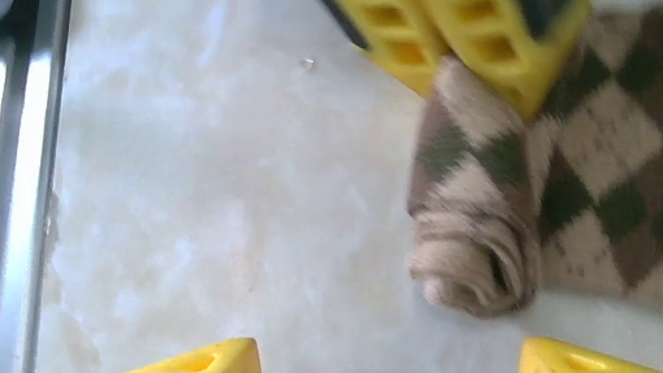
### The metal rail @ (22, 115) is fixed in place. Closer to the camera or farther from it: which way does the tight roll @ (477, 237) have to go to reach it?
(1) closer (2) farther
(2)

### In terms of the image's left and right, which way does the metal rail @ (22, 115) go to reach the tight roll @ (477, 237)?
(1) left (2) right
(2)

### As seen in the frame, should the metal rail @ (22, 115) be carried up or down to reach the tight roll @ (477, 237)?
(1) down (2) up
(1)

